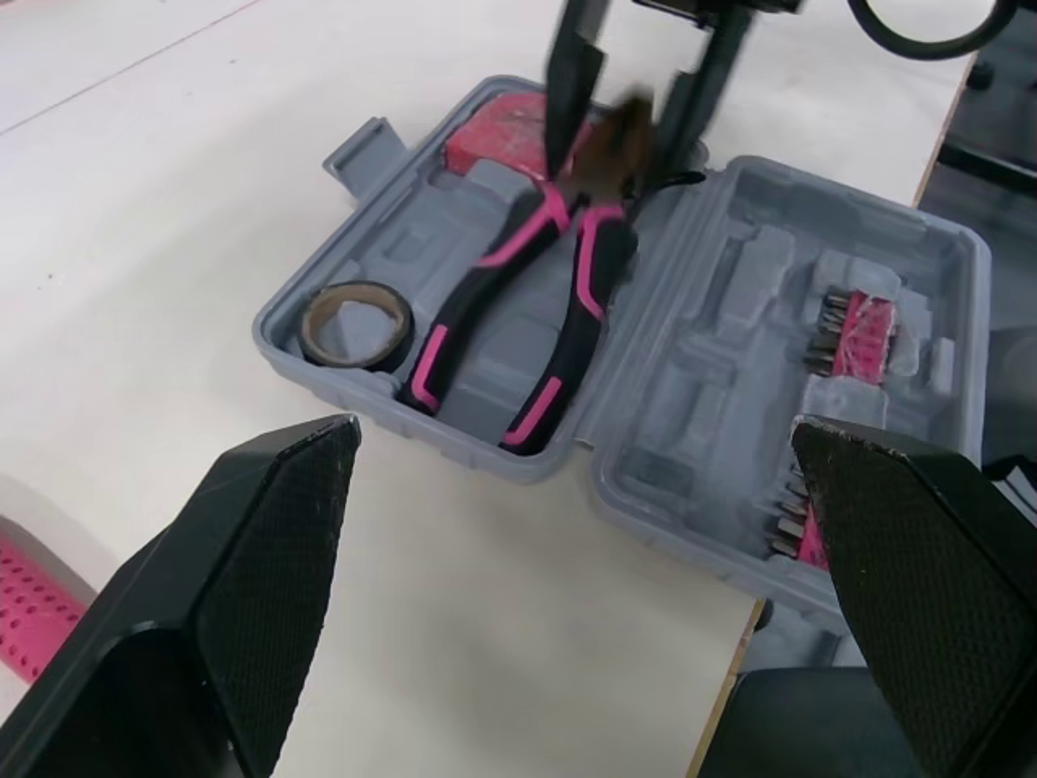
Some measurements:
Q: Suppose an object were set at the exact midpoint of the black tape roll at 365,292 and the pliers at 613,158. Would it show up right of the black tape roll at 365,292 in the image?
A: Yes.
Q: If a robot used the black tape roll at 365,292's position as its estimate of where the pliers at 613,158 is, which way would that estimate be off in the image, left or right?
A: Left.
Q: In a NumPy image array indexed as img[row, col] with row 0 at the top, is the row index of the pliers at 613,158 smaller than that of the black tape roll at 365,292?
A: Yes.
